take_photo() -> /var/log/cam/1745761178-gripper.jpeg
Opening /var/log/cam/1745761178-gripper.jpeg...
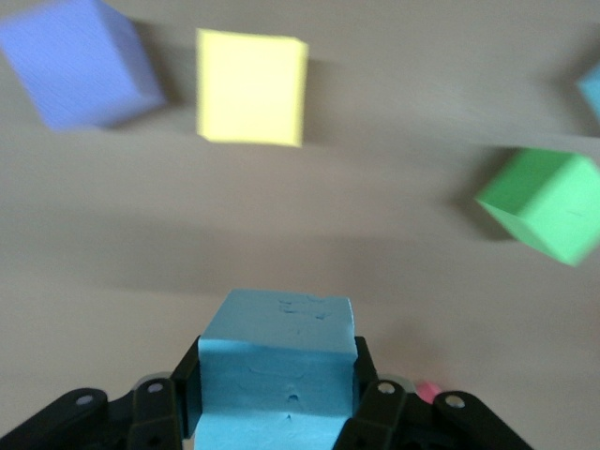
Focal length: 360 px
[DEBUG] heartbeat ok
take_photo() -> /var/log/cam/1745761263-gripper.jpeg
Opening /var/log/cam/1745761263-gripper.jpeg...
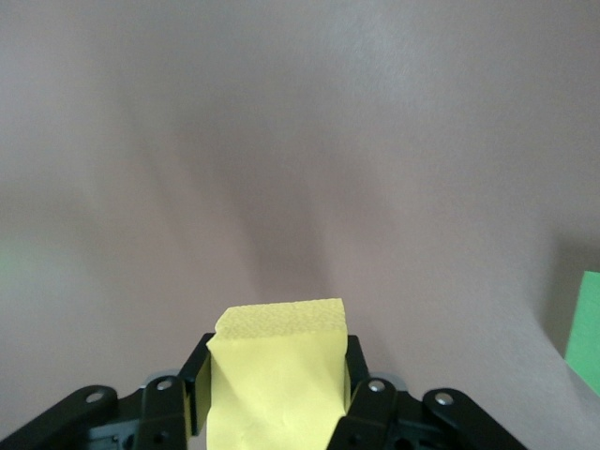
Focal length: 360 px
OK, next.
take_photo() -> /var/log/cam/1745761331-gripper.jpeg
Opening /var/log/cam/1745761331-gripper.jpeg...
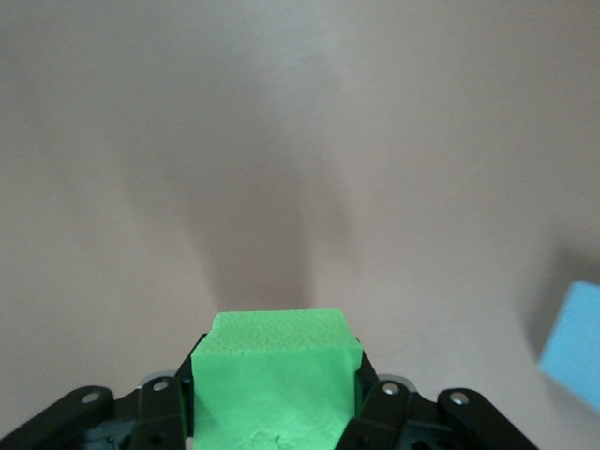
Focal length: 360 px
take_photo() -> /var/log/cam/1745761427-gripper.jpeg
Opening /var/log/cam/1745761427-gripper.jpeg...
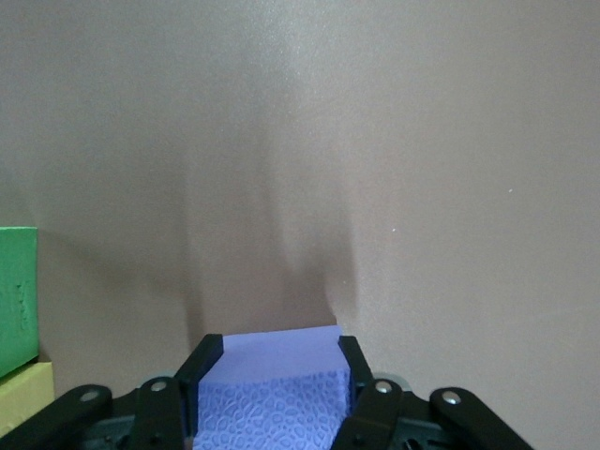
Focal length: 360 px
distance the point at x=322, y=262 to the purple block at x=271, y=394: 8 cm.
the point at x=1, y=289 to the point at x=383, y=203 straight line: 17 cm.
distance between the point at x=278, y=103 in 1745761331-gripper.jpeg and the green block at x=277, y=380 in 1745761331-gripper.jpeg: 18 cm.
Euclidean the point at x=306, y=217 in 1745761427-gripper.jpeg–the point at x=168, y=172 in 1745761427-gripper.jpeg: 7 cm.
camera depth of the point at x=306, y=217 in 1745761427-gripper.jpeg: 18 cm.
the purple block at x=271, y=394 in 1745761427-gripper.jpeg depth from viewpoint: 12 cm.
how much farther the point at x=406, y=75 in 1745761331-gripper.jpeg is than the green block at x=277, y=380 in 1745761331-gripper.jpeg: 10 cm.
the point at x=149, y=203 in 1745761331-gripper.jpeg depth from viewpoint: 25 cm.
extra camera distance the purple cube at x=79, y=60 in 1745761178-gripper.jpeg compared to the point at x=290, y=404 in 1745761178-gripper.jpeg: 8 cm.
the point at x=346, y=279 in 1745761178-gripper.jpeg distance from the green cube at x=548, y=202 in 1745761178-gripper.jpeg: 17 cm.
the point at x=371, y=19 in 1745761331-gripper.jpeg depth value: 24 cm.
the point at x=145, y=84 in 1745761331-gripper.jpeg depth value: 25 cm.
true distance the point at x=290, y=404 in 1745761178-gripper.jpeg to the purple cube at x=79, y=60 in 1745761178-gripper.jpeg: 22 cm.
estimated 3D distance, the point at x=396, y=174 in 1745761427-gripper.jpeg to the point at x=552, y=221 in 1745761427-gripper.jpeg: 9 cm.
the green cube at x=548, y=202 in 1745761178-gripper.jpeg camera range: 26 cm.
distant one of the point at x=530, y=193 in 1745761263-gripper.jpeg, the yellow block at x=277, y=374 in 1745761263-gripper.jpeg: The point at x=530, y=193 in 1745761263-gripper.jpeg.
